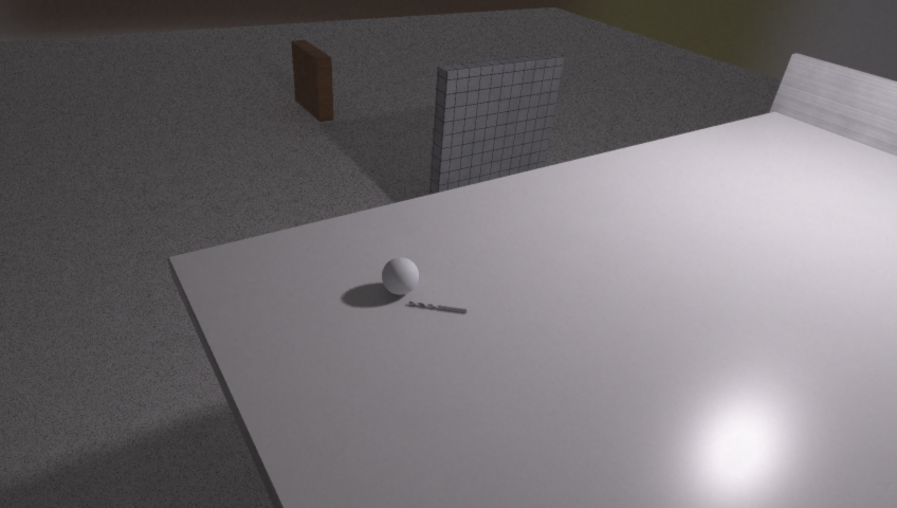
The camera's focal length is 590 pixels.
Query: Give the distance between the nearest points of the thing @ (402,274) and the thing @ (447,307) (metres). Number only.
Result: 0.01
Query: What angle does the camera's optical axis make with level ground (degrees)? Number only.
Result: 34
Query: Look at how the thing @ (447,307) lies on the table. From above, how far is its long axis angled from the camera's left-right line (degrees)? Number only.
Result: 7
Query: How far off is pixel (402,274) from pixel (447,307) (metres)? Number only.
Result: 0.06
